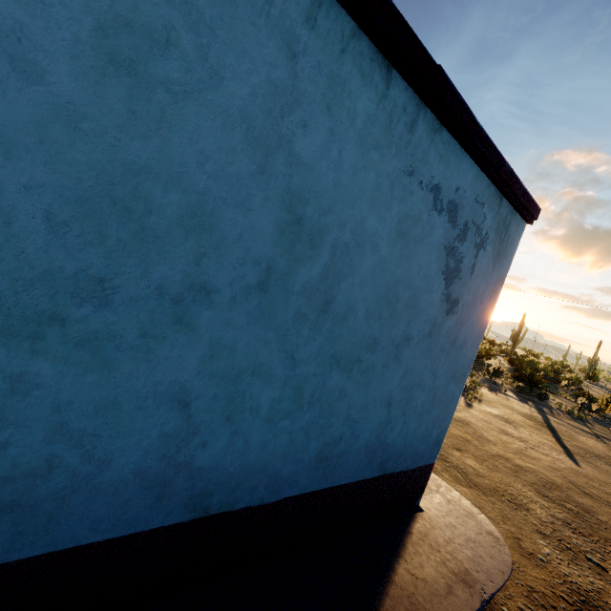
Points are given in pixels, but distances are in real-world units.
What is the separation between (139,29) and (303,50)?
3.31ft

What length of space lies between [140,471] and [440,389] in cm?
385

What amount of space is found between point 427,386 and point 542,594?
309 cm

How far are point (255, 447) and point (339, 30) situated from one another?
330 cm

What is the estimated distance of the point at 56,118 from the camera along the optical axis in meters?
1.46

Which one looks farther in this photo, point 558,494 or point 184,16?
point 558,494

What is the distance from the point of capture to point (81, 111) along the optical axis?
1.50 metres

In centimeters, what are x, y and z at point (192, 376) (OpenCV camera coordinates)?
(-81, 51, 218)

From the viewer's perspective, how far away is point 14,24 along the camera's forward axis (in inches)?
51.6

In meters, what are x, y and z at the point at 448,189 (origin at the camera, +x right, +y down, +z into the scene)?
(1.55, -1.26, 3.33)

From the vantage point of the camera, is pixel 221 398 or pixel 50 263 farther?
pixel 221 398

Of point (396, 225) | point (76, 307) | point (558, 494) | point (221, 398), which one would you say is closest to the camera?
point (76, 307)

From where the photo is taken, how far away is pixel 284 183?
7.25 ft

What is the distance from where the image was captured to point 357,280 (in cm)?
288

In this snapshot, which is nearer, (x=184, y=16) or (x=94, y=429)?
(x=184, y=16)

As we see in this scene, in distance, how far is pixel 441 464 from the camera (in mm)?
6902

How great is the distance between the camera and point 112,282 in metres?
1.76

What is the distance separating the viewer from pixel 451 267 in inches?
148

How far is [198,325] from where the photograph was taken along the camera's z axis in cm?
211

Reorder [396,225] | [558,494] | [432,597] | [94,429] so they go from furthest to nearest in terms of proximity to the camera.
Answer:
1. [558,494]
2. [432,597]
3. [396,225]
4. [94,429]

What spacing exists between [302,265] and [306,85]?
126 cm

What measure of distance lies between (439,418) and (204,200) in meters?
4.49

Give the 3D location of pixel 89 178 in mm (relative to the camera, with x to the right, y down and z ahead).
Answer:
(-1119, -660, 1581)
